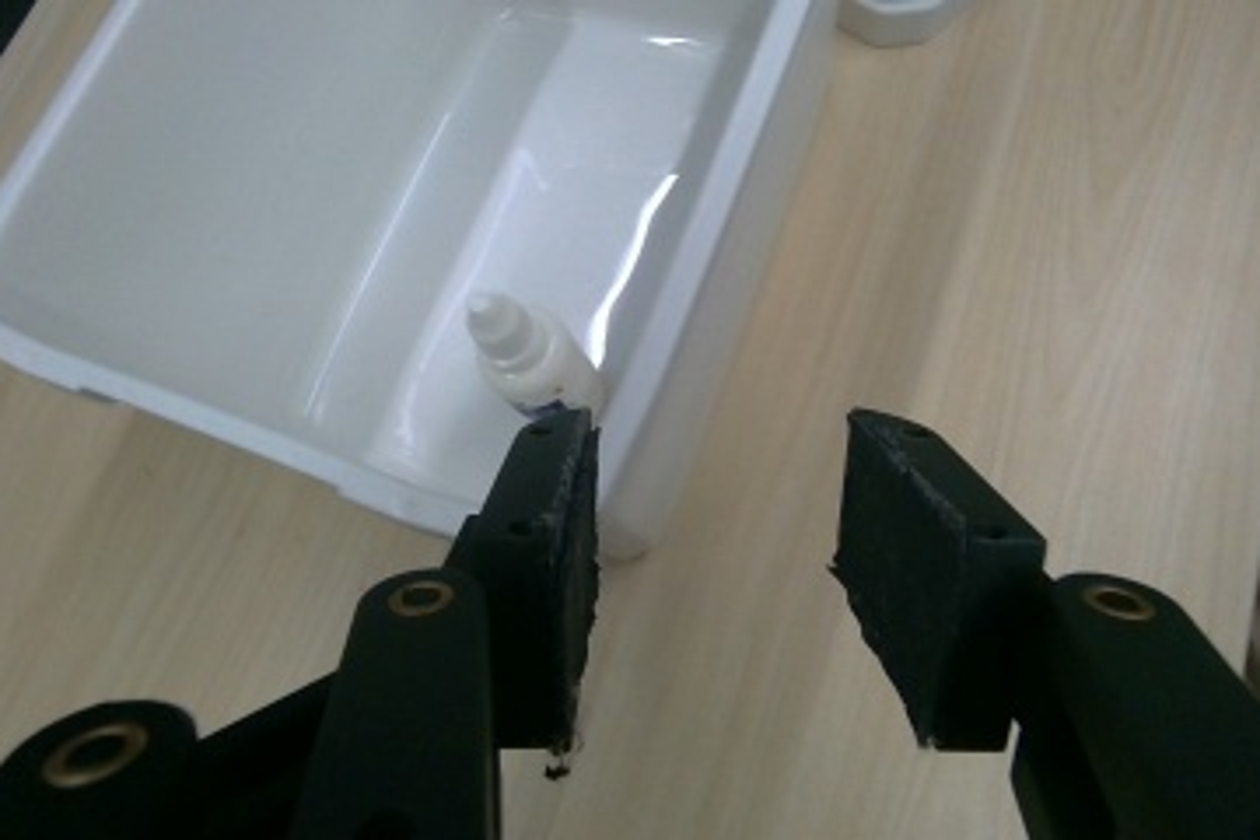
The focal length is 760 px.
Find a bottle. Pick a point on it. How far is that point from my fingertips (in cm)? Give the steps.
Where the fingertips would meet: pixel (719, 471), depth ~ 11.4 cm
Bottle: pixel (533, 351), depth ~ 23.2 cm
Forward = object depth - fingertip depth = 23.2 - 11.4 = 11.8 cm
Right of the fingertips ~ -4.7 cm
Down from the fingertips ~ -2.9 cm
Total distance = sqrt(forward**2 + right**2 + down**2) = sqrt(11.8**2 + (-4.7)**2 + (-2.9)**2) = 13.0 cm
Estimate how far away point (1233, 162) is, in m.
0.274
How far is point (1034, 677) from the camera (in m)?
0.071
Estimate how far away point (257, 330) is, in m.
0.278
